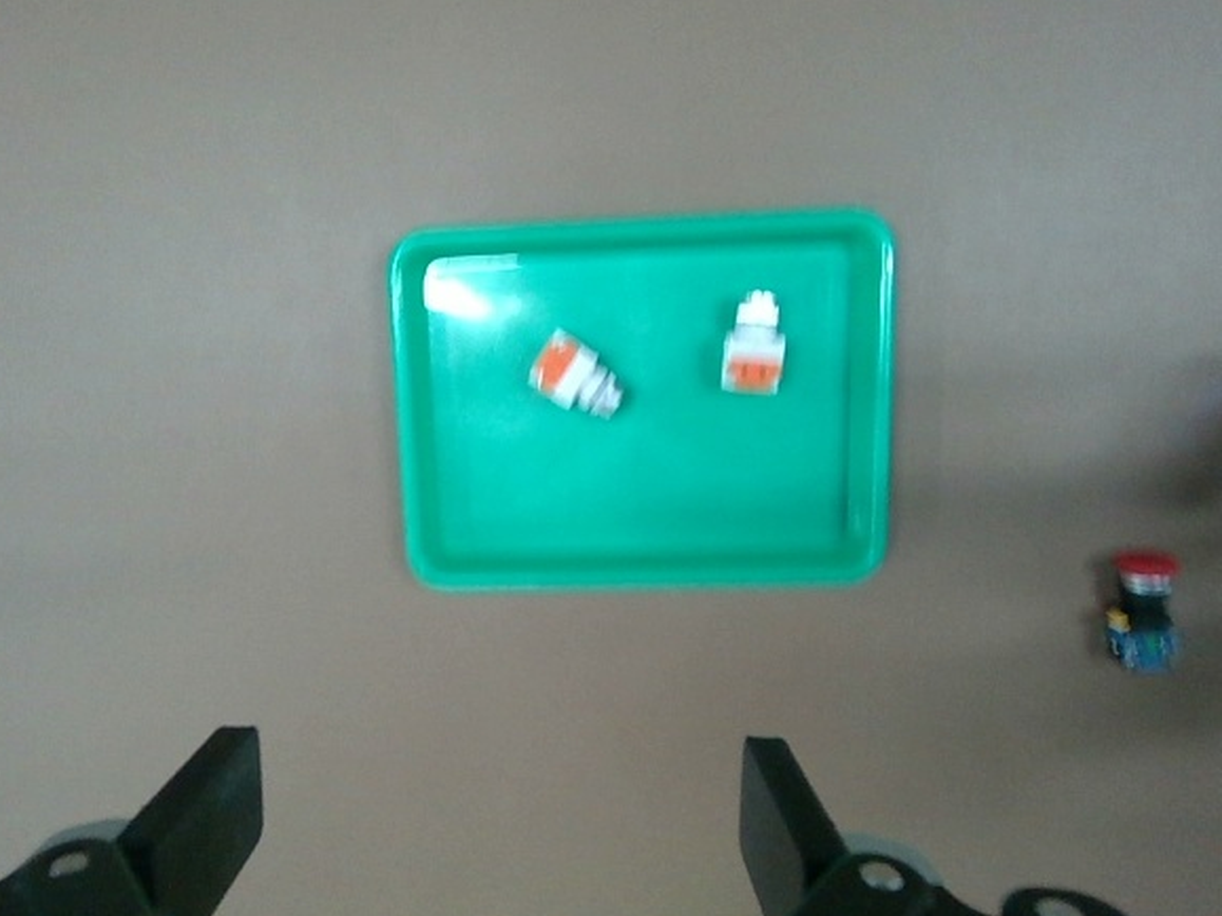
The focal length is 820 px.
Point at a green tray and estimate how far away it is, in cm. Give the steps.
Location: (708, 486)
Edge pixels: (397, 405), (889, 396)
Span in the image = √((889 - 397)² + (405 - 396)²) = 492 px
Physical span ≈ 33.5 cm
Depth = focal length · physical span / span in the image = 820 · 33.5 / 492 = 55.8 cm
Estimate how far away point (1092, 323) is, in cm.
55.5
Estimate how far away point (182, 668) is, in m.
0.65
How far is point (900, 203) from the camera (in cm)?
54.8
